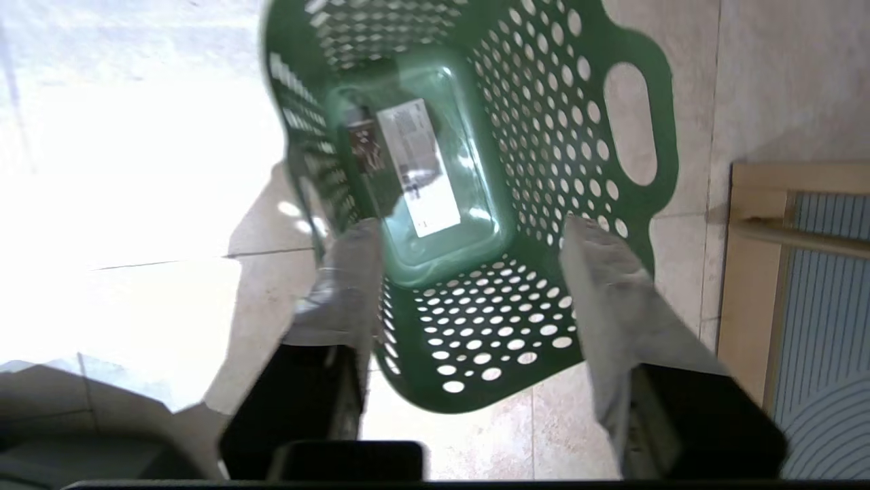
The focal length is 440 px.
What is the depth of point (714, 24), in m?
0.749
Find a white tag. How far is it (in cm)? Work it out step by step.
Pixel: (403, 120)
Edge pixels: (399, 105), (439, 230)
Size in pixels = √((439 − 399)² + (230 − 105)²) = 131 px
Actual size ≈ 20.3 cm
Depth = focal length × actual size / size in pixels = 440 × 20.3 / 131 = 68.2 cm
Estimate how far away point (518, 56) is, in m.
0.508
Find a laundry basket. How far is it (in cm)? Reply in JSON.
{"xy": [503, 63], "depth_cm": 55.0}
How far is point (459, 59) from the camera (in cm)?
65.6
